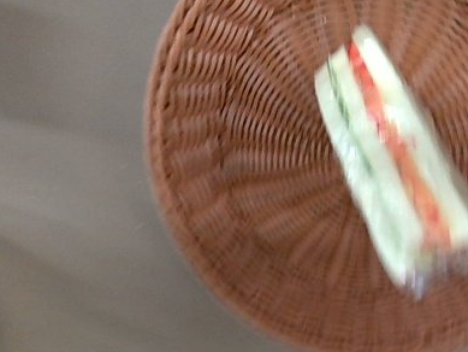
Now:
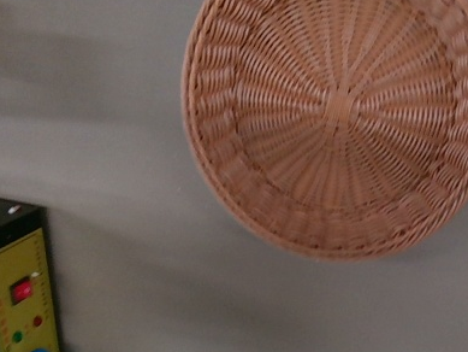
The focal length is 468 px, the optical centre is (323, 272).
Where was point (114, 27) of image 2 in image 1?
[66, 0]
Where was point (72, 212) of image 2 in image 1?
[0, 234]
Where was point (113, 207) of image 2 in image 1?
[53, 236]
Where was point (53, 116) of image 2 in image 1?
out of view
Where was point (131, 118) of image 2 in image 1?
[83, 128]
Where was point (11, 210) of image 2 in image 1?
out of view
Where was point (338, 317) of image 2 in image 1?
out of view
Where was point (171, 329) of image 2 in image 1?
out of view
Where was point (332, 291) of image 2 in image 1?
out of view
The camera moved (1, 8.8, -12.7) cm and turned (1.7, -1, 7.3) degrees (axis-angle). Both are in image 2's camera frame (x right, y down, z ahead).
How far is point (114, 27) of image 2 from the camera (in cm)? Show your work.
In image 1: (66, 0)
Lens distortion: small
Corrected for the turn = (66, 0) rotated by (-1.7, 1, -7.3) degrees = (50, 54)
Disparity in x = 50 − 114 = -64 px
Pixels from centre = 50 − 323 = -273 px
Depth = (focal length × move right − pixels from centre × move ahead) ÷ disparity = (468 × 1 − (-273) × (-12.7)) ÷ (-64) = (468 − 3467.1) ÷ (-64) = -2999.1 ÷ (-64) = 46.9 cm
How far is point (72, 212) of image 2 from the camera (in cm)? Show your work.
In image 1: (0, 234)
Lens distortion: small
Corrected for the turn = (0, 234) rotated by (-1.7, 1, -7.3) degrees = (11, 289)
Disparity in y = 289 − 212 = 77 px
Pixels from centre = 289 − 272 = 17 px
Depth = (focal length × move down − pixels from centre × move ahead) ÷ disparity = (468 × 8.8 − 17 × (-12.7)) ÷ 77 = (4118.4 − (-215.9)) ÷ 77 = 4334.3 ÷ 77 = 56.3 cm
